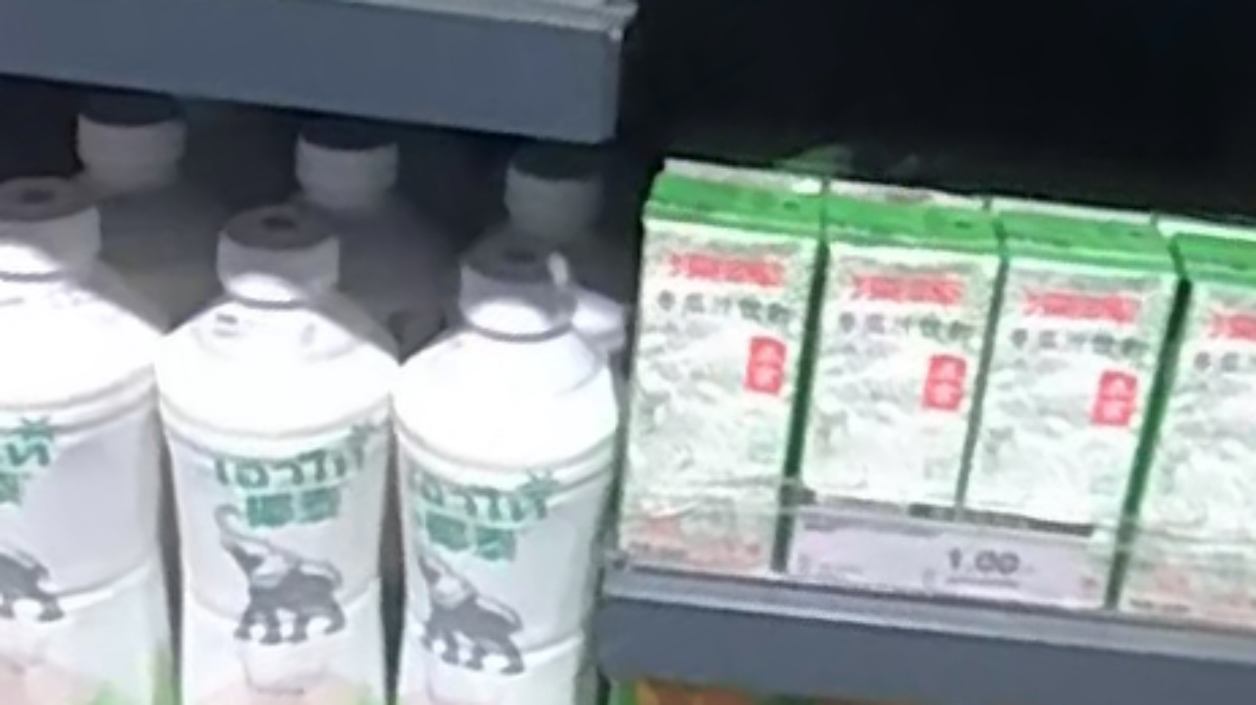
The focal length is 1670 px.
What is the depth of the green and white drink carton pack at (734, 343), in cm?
56.9
